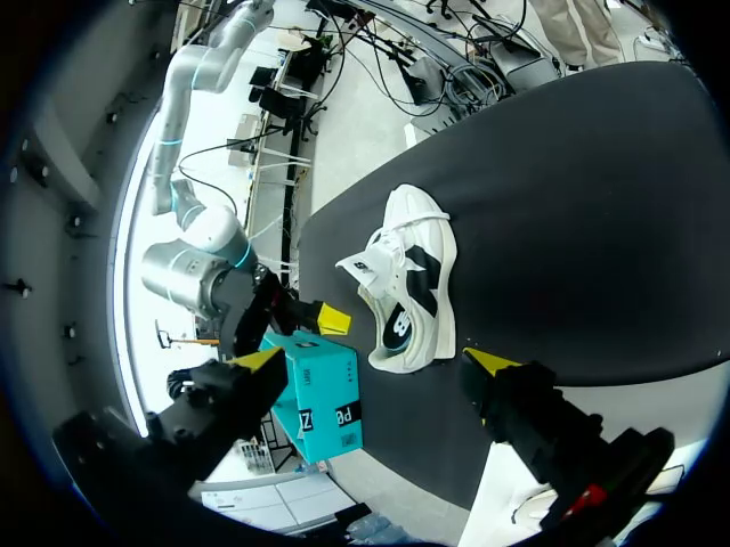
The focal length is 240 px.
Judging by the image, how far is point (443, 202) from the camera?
0.364m

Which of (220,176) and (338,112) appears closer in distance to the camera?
(338,112)

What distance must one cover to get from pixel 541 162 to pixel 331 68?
4116 mm

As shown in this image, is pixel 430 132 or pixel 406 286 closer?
pixel 406 286

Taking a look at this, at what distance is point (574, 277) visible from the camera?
0.657ft

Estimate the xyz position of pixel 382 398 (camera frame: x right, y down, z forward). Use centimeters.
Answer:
(2.7, 27.9, 46.2)

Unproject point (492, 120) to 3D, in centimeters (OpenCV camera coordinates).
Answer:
(18.6, -22.6, 28.1)

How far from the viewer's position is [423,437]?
0.359m

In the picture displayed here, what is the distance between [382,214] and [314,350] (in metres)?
0.347

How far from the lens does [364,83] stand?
2.020 meters

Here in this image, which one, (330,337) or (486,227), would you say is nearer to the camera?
(486,227)

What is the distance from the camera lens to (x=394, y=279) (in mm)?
313

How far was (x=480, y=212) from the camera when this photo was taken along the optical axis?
309mm

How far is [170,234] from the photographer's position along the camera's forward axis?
7.386 ft

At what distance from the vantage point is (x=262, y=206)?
3173mm

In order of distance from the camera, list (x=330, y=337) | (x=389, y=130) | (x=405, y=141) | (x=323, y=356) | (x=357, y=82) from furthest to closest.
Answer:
(x=357, y=82) → (x=389, y=130) → (x=405, y=141) → (x=330, y=337) → (x=323, y=356)

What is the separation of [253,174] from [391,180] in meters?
2.824

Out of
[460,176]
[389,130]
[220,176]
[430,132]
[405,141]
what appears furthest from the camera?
[220,176]

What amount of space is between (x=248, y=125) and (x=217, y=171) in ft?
3.146

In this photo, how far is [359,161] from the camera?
1.975m

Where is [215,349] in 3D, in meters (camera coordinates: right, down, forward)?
(-1.946, 1.018, 2.433)

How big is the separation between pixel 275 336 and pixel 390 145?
1.563 metres

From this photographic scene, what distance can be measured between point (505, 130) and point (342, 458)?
3.077 meters
